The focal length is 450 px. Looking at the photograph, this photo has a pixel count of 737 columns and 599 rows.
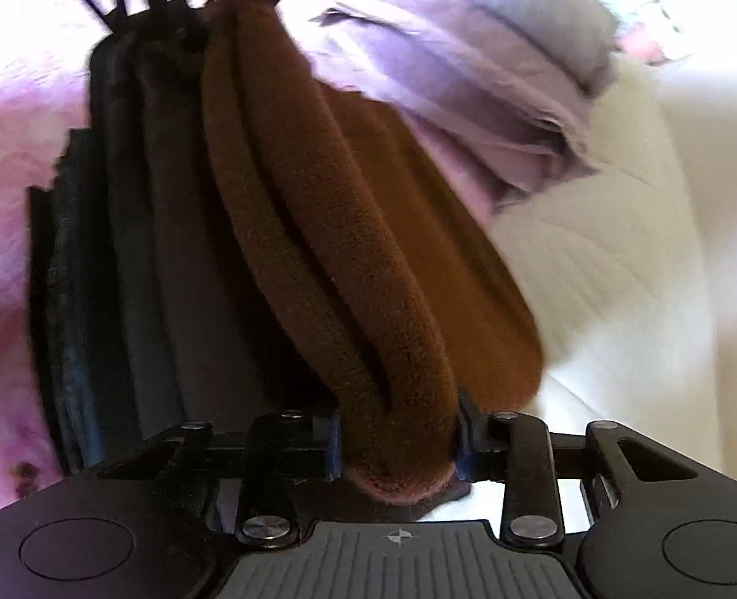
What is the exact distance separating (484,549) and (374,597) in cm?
1.7

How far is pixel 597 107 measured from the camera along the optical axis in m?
0.643

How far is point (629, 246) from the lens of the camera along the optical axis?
515 millimetres

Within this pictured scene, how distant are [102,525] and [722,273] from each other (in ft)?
2.516

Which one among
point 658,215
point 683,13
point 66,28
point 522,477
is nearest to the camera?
point 522,477

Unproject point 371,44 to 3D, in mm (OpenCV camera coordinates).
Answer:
(-1, -417, 657)

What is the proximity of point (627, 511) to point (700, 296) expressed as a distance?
57.3 centimetres

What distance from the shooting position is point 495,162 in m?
0.654

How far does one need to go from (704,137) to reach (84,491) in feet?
3.410

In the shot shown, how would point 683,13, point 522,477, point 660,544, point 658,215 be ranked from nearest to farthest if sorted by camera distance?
point 660,544, point 522,477, point 658,215, point 683,13

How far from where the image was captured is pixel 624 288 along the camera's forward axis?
1.570 feet

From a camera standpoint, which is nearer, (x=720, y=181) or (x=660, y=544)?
(x=660, y=544)

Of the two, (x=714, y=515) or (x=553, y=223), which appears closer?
(x=714, y=515)

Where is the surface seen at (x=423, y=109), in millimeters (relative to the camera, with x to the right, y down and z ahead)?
(84, -298, 660)

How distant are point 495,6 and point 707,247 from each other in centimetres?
53.4

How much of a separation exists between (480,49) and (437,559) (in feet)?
2.358

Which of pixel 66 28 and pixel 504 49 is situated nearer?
pixel 66 28

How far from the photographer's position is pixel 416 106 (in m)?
0.662

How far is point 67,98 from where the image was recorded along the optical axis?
39.3cm

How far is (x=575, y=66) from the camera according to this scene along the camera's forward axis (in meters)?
0.622

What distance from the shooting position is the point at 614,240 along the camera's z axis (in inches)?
20.75

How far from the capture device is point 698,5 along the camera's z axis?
0.884m

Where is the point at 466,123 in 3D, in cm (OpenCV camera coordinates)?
(15.0, -27.3, 65.3)
